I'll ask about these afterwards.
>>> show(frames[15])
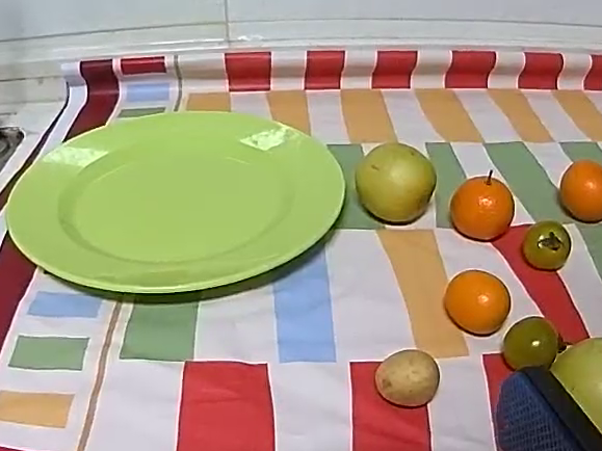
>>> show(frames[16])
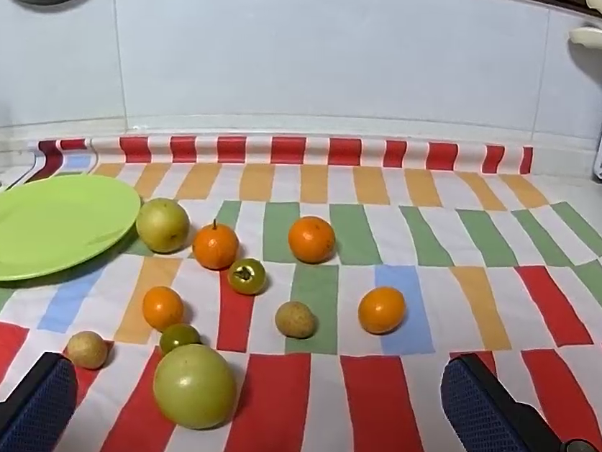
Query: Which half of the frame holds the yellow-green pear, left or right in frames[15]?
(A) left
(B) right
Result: (B) right
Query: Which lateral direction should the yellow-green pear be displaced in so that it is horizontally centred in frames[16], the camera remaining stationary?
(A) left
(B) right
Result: (B) right
